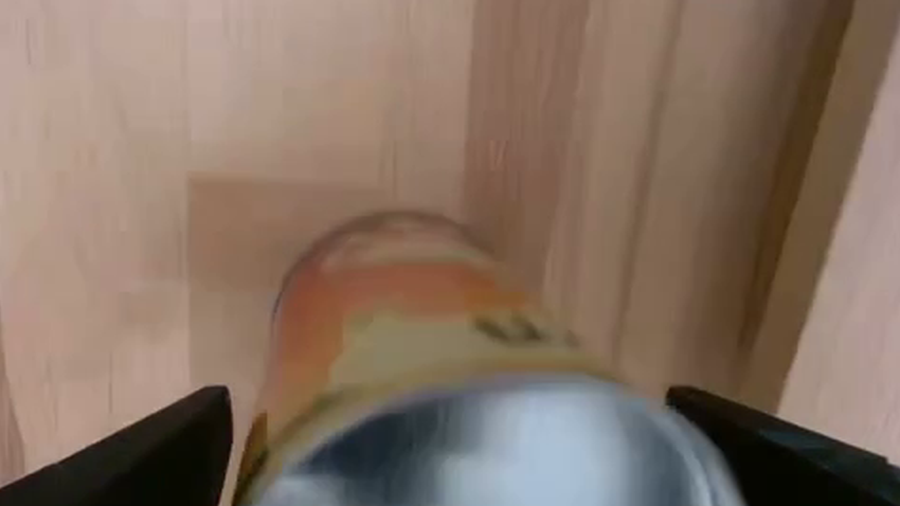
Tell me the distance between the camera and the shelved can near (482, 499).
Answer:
2.8 inches.
